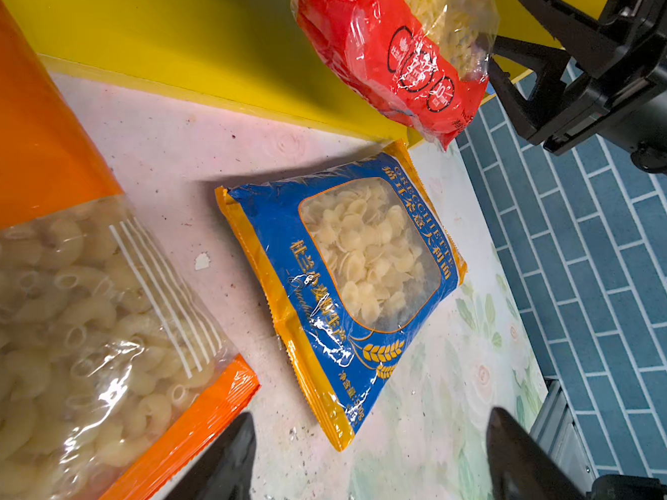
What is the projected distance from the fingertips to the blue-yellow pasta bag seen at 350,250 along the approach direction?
17.5 centimeters

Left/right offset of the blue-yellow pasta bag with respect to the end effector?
1.3 centimeters left

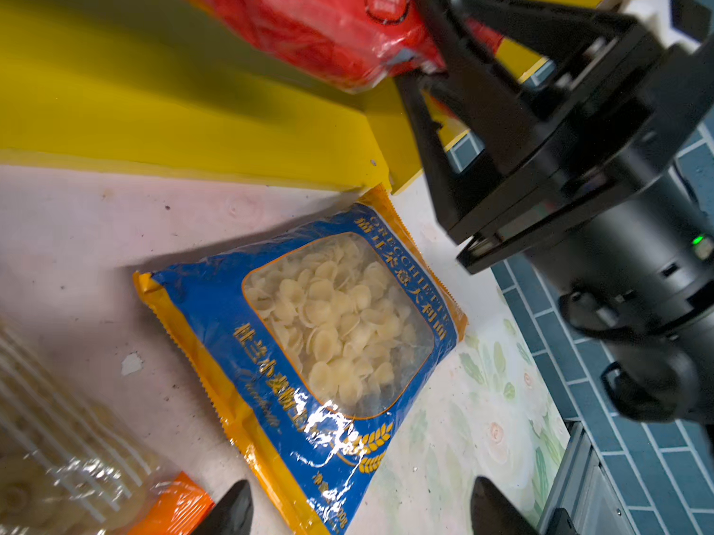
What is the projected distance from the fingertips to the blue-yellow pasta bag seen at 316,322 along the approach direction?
13.1 centimeters

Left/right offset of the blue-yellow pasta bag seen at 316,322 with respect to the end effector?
2.7 centimeters left

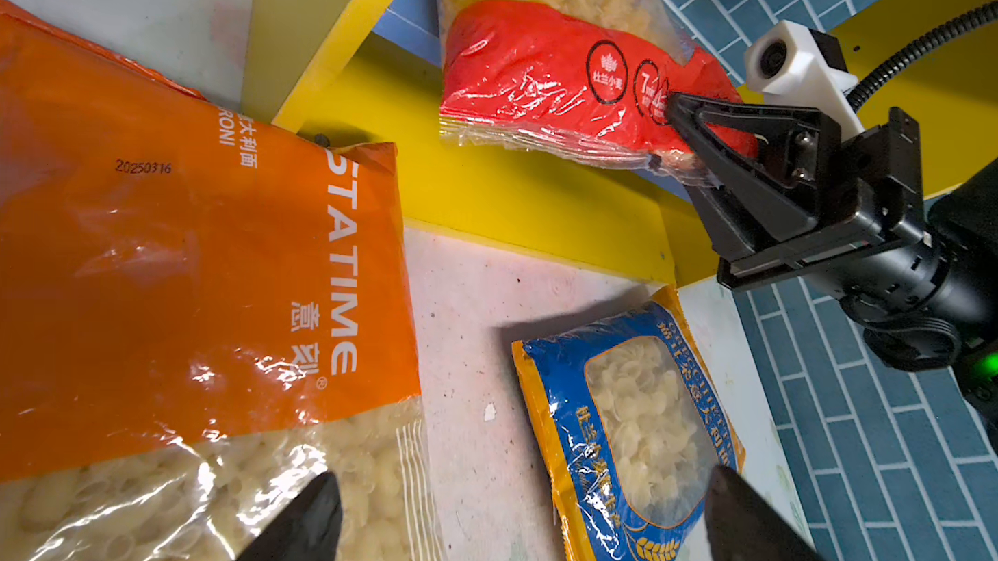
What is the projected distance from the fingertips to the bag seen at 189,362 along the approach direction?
6.1 centimeters

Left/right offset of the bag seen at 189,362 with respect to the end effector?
11.1 centimeters left

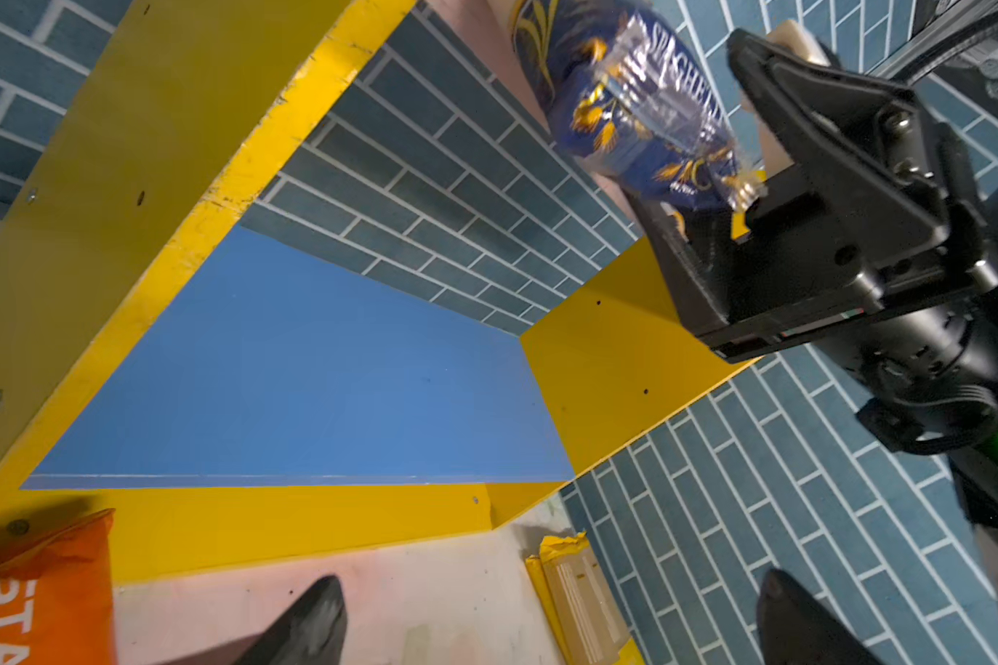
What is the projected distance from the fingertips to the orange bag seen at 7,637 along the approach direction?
8.2 centimeters

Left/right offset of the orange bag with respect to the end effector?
25.2 centimeters left

